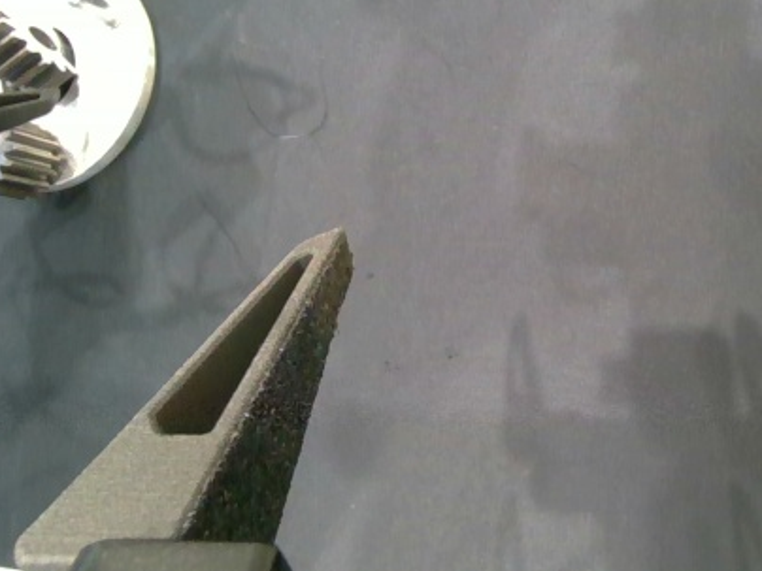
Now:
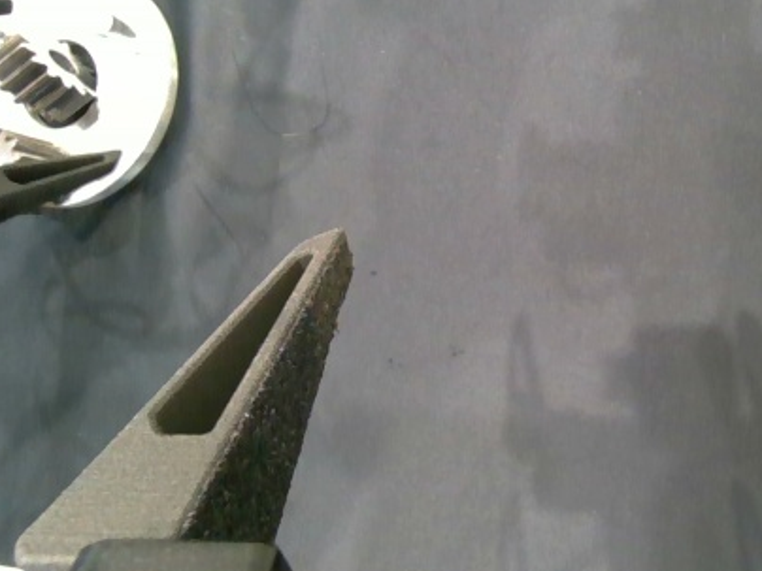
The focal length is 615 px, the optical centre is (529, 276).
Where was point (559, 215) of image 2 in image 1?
[557, 218]
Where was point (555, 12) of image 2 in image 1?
[554, 16]
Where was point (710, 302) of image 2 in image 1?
[707, 305]
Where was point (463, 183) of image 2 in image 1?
[461, 186]
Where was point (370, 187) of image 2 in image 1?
[368, 189]
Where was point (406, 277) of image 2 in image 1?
[404, 280]
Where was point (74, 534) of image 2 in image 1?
on the gripper
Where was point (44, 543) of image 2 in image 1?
on the gripper
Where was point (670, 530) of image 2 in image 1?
[666, 533]
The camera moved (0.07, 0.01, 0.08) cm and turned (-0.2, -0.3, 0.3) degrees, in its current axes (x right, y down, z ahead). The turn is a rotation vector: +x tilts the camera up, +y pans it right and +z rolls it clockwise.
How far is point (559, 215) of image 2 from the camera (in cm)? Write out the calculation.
In image 1: (557, 218)
Lens distortion: small
Corrected for the turn = (557, 218) rotated by (0.2, 0.3, -0.3) degrees = (560, 216)
Shift in x = 560 − 559 = 1 px, too small to triangulate
Depth by eye ≈ 28.6 cm
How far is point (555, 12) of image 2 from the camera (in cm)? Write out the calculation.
In image 1: (554, 16)
Lens distortion: small
Corrected for the turn = (554, 16) rotated by (0.2, 0.3, -0.3) degrees = (556, 13)
Shift in x = 556 − 555 = 1 px, too small to triangulate
Depth by eye ≈ 29.3 cm
